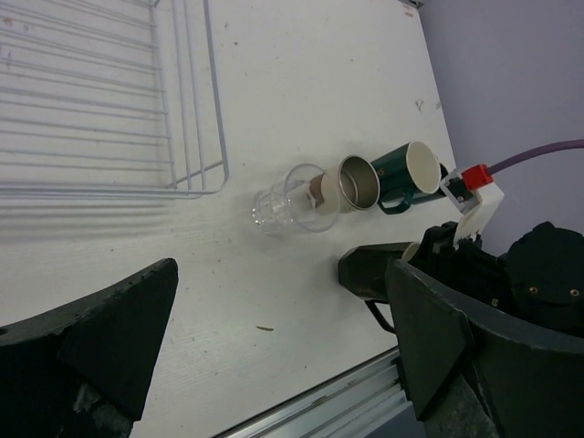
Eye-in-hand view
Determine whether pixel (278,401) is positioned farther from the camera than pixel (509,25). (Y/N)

N.

